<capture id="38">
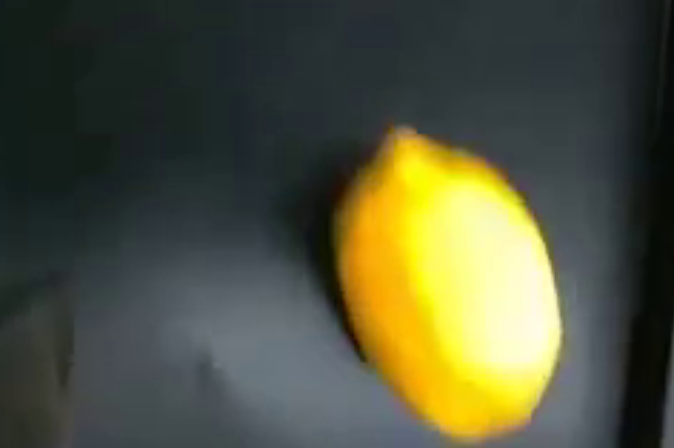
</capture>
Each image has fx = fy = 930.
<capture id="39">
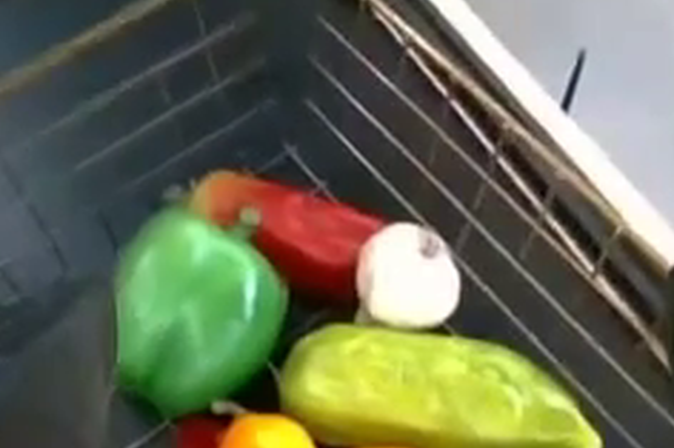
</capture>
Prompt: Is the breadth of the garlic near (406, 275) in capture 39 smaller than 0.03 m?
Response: no

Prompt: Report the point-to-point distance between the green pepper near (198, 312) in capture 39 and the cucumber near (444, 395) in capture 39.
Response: 0.103 m

